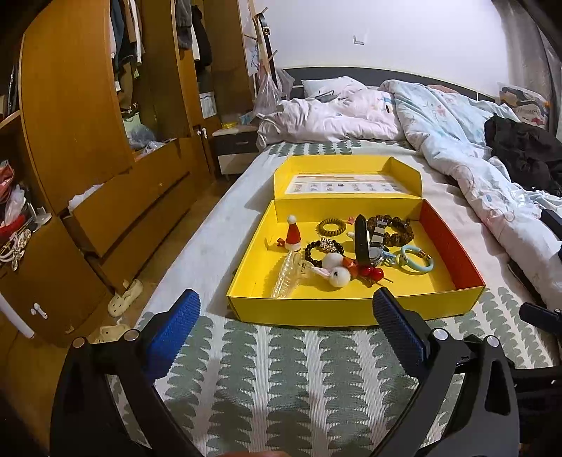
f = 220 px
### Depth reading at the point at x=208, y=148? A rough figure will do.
Roughly 160 centimetres.

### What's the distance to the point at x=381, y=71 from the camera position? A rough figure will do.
Around 120 centimetres.

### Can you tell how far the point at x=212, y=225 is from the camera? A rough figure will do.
50 centimetres, roughly.

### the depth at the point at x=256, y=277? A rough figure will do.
Its depth is about 34 centimetres.

